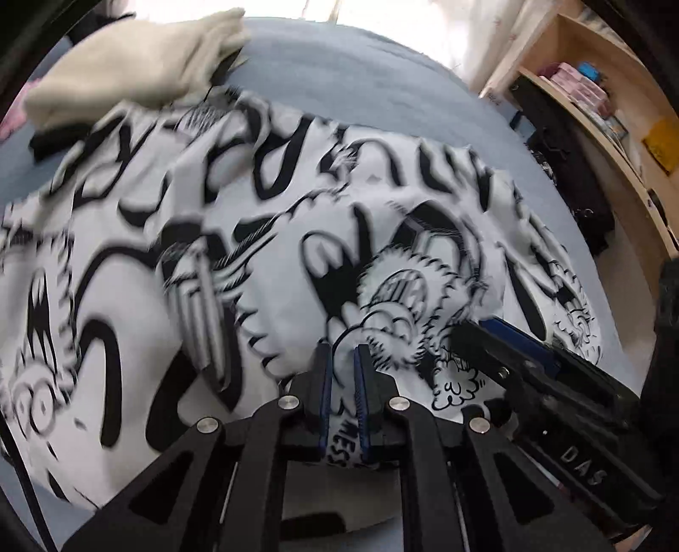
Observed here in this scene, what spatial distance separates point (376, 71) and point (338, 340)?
0.521 metres

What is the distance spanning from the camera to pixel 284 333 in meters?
0.119

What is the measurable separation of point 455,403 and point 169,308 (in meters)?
0.150

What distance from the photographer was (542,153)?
711mm

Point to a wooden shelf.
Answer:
(629, 93)

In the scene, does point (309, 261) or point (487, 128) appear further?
point (487, 128)

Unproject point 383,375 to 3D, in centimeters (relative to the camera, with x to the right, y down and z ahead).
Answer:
(1.8, 3.4, 9.9)

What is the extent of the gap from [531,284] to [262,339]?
19.6cm

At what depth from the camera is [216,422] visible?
2.70 inches

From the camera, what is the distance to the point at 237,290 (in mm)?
122

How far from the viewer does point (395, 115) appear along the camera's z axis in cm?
28.7

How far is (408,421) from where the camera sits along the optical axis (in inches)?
2.79

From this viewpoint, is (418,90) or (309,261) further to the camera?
(418,90)

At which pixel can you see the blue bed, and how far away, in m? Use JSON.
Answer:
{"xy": [382, 76], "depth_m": 0.369}

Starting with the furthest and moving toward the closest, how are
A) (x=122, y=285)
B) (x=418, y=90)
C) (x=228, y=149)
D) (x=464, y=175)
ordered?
(x=418, y=90)
(x=464, y=175)
(x=228, y=149)
(x=122, y=285)

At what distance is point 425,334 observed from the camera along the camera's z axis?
131mm

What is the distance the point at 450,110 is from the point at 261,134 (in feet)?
1.405

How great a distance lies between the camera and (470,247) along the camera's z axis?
0.515 feet

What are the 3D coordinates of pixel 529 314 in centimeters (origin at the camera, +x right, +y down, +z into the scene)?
(13.7, 1.9, 15.1)

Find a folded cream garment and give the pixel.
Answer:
(140,55)
